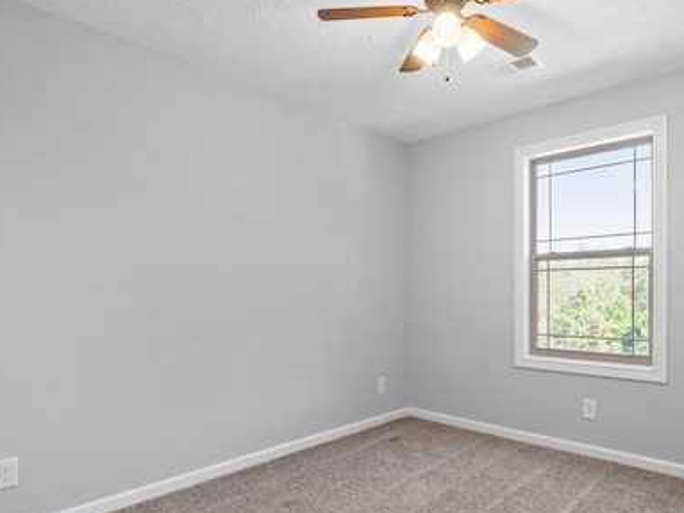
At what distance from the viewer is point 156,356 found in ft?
9.80

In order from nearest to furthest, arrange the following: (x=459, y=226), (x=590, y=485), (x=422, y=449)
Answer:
(x=590, y=485) < (x=422, y=449) < (x=459, y=226)

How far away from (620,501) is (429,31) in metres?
2.58

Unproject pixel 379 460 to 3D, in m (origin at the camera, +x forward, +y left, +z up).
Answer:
(3.28, -0.27, -1.40)

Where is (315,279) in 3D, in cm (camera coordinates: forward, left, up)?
(379, 17, -19)

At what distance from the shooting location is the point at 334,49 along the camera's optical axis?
2.93 meters

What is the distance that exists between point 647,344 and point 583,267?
699 millimetres

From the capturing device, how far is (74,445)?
2.68 m

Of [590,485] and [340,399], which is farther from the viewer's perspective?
[340,399]

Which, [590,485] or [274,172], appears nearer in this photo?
[590,485]

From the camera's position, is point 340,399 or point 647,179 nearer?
point 647,179

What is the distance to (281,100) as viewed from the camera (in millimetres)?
3661

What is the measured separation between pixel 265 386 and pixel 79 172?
1.67 metres

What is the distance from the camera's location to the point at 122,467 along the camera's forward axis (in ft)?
9.26

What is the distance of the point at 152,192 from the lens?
3.04 m

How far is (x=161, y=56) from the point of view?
124 inches

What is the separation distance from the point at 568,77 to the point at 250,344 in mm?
2716

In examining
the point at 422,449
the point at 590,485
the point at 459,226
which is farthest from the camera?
the point at 459,226

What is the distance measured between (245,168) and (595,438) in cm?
300

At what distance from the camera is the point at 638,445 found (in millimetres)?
2874

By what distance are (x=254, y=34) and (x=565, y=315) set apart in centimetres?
274

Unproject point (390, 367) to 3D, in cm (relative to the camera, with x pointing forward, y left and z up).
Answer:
(428, -45, -99)

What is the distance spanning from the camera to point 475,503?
99.7 inches
